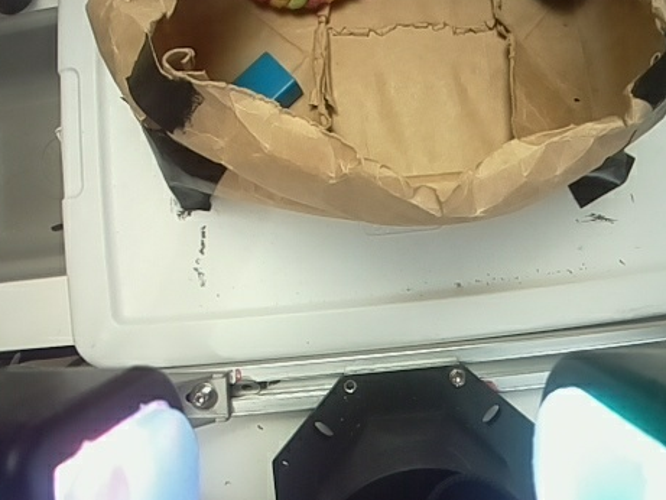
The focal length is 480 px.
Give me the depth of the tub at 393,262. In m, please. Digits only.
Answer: 0.283
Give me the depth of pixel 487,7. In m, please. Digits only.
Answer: 0.280
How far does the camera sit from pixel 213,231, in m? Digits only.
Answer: 0.292
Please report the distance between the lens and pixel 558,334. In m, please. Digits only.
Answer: 0.275
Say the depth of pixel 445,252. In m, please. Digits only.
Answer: 0.281
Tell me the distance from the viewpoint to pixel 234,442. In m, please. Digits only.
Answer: 0.288
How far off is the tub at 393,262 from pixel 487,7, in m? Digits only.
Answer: 0.167
